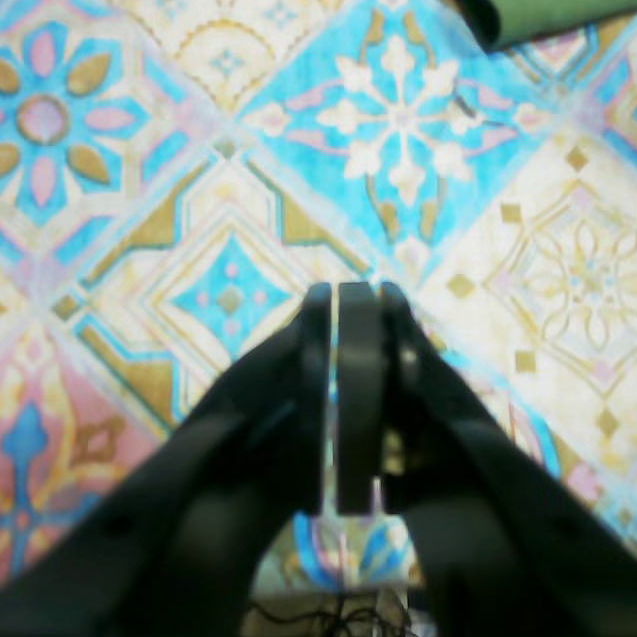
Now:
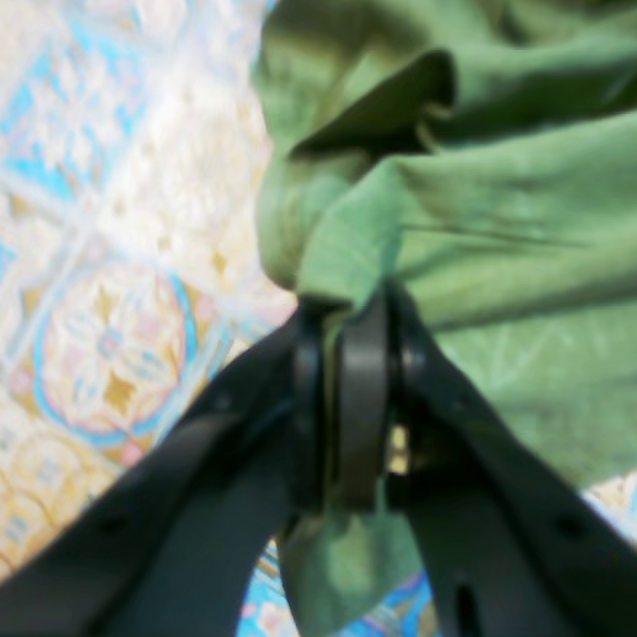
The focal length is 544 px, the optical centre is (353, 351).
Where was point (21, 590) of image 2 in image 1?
on the gripper
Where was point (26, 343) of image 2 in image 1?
out of view
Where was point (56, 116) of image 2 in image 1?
out of view
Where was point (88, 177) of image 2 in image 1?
out of view
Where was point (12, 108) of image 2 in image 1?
out of view
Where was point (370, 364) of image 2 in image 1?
moved
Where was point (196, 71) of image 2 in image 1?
out of view
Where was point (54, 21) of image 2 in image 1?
out of view
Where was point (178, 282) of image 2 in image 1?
out of view
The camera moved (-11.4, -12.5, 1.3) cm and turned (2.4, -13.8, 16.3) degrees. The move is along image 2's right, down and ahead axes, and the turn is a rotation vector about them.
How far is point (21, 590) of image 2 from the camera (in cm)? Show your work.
Match in image 1: it moves with the camera, so can't triangulate
Estimated depth ≈ 5.4 cm
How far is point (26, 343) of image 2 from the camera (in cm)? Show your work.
Match in image 1: out of view, so can't triangulate
Estimated depth ≈ 26.8 cm
